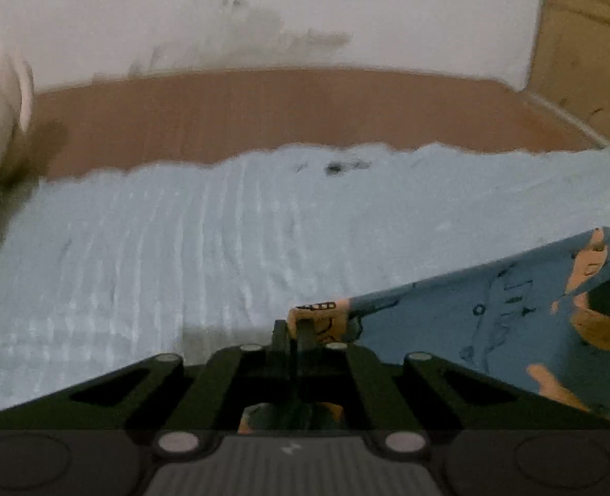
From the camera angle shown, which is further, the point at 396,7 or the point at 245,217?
the point at 396,7

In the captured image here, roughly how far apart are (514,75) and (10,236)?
1591 mm

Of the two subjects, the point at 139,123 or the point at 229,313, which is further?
the point at 139,123

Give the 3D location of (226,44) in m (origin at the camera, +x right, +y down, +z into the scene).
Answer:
(-0.238, -0.629, 1.061)

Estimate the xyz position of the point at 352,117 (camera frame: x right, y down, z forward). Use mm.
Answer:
(100, -270, 771)

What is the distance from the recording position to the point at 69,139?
0.66 meters

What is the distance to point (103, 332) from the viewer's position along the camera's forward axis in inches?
10.45

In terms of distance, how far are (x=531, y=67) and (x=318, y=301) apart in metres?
1.46

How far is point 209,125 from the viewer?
0.71 metres

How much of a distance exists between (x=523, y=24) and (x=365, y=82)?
2.526 ft

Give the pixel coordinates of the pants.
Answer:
(497, 335)

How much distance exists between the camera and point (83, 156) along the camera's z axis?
608 mm

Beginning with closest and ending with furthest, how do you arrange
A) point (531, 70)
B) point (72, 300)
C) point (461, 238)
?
point (72, 300) → point (461, 238) → point (531, 70)

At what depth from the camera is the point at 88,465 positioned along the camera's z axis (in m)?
0.05

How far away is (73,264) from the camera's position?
1.034ft

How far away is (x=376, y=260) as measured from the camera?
0.34m

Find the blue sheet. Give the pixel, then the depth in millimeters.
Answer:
(185,250), 339 millimeters

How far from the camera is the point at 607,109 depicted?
0.88m

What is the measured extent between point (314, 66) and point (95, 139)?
692mm
